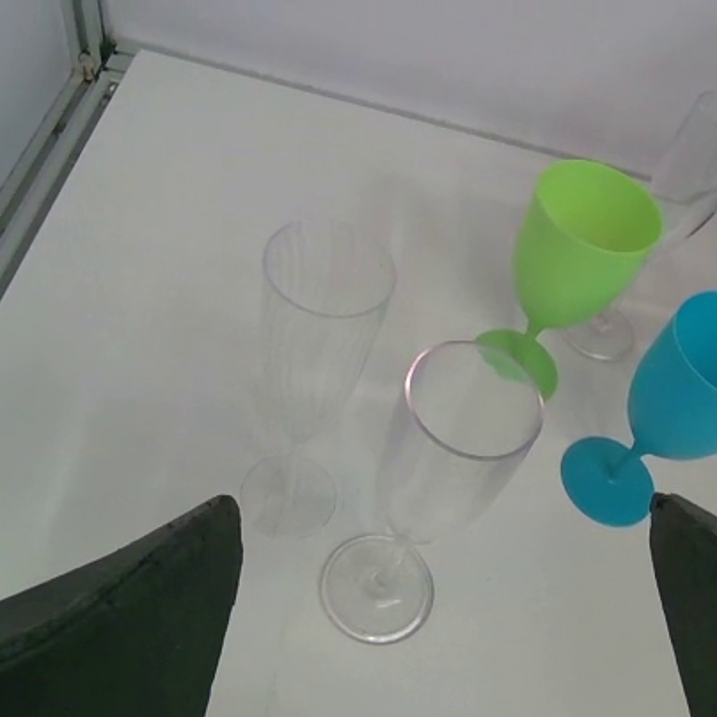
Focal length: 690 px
As pictured, is the green plastic goblet to the right or the left of the gripper fingers?
Answer:
Right.
Moving forward 30 inches, would the gripper's fingertips stop short of the green plastic goblet? Yes or no?
Answer:
No.
